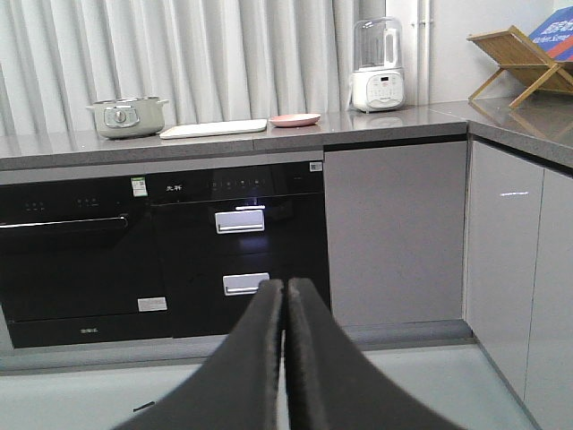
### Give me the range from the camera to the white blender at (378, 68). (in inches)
About 70.9 in.

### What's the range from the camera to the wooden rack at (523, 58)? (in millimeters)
About 1618 mm.

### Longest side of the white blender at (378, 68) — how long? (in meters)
About 0.372 m.

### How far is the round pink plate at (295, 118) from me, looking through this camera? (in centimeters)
About 165.4 cm.

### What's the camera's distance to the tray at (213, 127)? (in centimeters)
About 173.4 cm.

